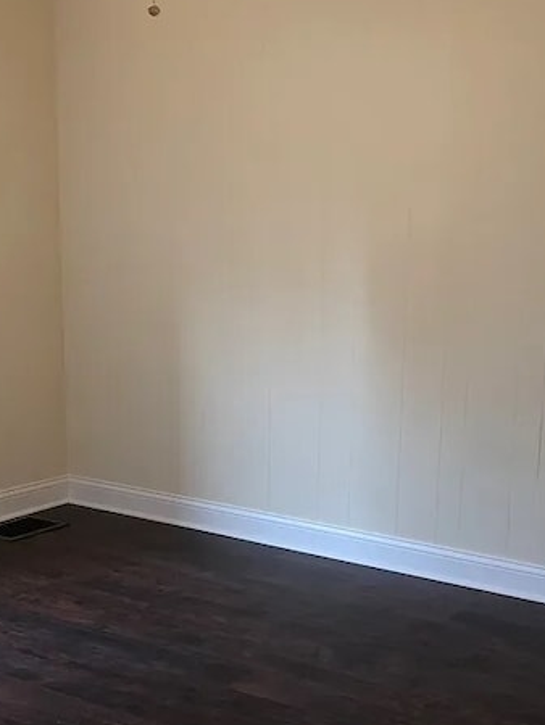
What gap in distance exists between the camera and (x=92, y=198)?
5.05m

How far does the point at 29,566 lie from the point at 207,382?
1.08m

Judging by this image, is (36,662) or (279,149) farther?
(279,149)

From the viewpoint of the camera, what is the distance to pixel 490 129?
3926 mm

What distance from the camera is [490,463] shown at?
4036 mm

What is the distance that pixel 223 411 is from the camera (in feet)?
15.6

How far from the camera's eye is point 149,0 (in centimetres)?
474

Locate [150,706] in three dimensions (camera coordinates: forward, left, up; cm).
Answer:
(308, 35, -98)

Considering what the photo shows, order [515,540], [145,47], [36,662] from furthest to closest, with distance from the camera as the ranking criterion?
[145,47] > [515,540] > [36,662]

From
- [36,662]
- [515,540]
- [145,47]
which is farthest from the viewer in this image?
[145,47]

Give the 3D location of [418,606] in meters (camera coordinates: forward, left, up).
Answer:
(3.90, -0.53, -0.89)

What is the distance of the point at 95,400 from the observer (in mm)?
5162

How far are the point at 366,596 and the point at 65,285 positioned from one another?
7.01 feet

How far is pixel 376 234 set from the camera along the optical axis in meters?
4.21

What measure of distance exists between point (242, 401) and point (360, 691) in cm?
173

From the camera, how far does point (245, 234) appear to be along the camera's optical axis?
180 inches

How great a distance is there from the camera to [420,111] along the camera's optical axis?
4075 millimetres

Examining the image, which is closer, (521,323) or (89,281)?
(521,323)

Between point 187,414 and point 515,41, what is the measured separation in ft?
6.73

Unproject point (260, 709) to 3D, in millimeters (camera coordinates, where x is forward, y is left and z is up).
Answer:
(3058, 36, -991)

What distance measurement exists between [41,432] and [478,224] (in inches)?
90.7

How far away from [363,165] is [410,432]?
1025 mm

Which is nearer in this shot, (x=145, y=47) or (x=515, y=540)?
(x=515, y=540)
